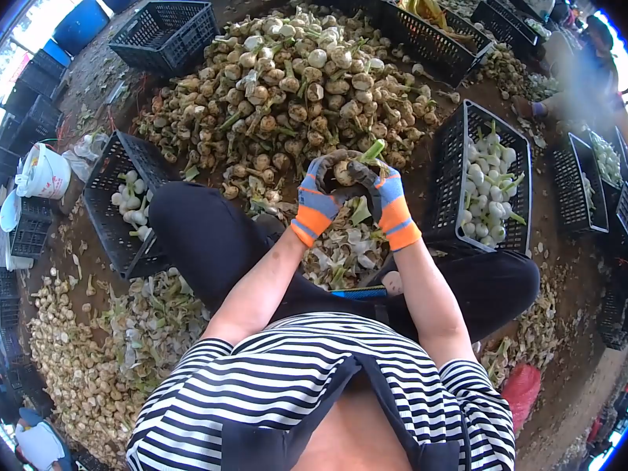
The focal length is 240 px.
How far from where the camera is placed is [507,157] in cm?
57.4

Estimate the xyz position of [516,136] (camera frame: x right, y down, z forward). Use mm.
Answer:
(661, -328, 526)

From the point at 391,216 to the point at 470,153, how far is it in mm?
511

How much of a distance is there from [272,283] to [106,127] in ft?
3.574

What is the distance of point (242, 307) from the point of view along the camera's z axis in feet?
1.156

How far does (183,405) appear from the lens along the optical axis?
0.141 meters

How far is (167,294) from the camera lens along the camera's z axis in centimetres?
69.6

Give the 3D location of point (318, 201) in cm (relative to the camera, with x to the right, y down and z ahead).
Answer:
(0.8, -5.3, 37.8)

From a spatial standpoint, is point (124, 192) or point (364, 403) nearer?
point (364, 403)

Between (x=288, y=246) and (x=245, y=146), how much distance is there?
19.81 inches

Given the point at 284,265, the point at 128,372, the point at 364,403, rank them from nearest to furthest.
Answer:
the point at 364,403, the point at 284,265, the point at 128,372

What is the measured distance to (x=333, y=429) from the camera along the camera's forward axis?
5.95 inches

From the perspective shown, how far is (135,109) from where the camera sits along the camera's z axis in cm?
72.9

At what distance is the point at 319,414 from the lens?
142 millimetres

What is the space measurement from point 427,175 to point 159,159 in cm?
95.7

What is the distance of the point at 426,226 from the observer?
71.9cm

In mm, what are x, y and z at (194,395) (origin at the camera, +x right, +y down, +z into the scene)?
(-100, 135, 152)

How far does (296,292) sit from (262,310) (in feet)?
0.366

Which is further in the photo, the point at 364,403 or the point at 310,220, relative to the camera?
the point at 310,220

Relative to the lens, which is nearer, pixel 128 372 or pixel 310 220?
pixel 310 220

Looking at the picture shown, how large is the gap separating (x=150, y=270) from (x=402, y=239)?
0.772 metres

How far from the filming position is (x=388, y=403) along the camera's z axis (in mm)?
158

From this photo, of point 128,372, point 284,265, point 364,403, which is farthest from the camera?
point 128,372
